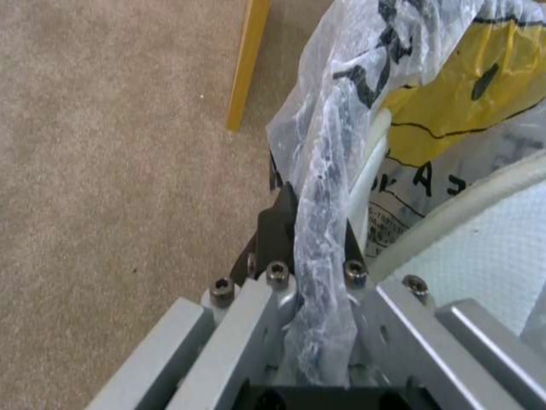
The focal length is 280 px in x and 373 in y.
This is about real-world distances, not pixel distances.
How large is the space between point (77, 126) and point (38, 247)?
15.6 centimetres

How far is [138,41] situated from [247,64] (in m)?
0.246

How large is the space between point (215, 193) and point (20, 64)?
0.346m

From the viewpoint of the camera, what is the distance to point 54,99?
17.16 inches

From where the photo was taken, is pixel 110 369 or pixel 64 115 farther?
pixel 64 115

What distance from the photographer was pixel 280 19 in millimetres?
789

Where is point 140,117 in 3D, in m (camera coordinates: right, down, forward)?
(-0.227, -0.115, 0.475)

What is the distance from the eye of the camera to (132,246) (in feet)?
1.262

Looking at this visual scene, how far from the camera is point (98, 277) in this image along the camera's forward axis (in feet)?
1.167

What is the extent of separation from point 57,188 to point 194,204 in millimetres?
186

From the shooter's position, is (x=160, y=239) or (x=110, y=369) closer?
(x=110, y=369)

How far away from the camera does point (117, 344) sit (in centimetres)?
33.4

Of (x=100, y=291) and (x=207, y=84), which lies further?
(x=207, y=84)

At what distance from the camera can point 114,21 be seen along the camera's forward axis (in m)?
0.545

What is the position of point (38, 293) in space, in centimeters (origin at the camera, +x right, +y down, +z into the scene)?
(-27.8, 7.7, 32.8)

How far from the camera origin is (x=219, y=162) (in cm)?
48.9

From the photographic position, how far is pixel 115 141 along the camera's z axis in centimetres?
44.1

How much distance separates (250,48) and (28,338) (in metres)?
0.408

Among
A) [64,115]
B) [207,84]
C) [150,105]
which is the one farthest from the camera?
[207,84]

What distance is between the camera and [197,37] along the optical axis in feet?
1.980

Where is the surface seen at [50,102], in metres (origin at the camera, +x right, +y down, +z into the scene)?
(-0.348, -0.122, 0.431)

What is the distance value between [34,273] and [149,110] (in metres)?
0.251

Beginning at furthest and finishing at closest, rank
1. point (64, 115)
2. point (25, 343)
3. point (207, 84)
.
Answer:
point (207, 84) → point (64, 115) → point (25, 343)
